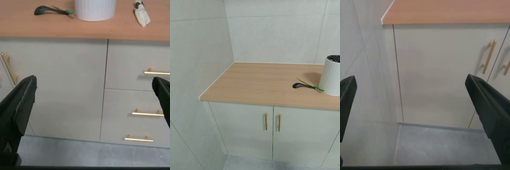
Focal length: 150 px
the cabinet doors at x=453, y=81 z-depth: 756 mm
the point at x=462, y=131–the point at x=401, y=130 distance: 431 mm
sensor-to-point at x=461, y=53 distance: 650 mm
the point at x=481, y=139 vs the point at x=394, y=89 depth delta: 299 mm
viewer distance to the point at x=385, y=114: 692 mm
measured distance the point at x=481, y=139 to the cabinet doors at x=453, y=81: 569 mm
